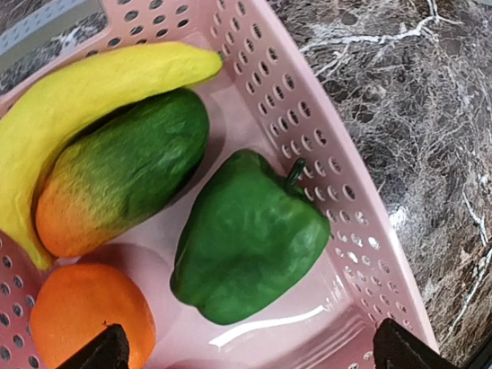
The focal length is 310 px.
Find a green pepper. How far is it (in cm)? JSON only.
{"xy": [254, 235], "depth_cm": 13.6}
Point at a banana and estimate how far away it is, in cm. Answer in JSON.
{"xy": [88, 88], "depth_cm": 12.5}
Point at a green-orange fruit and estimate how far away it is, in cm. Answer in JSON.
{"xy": [114, 178], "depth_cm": 13.8}
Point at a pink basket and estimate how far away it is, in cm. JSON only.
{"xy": [308, 343], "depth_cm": 20.5}
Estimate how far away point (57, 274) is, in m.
0.140
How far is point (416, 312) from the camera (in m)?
0.133
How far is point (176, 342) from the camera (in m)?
0.189
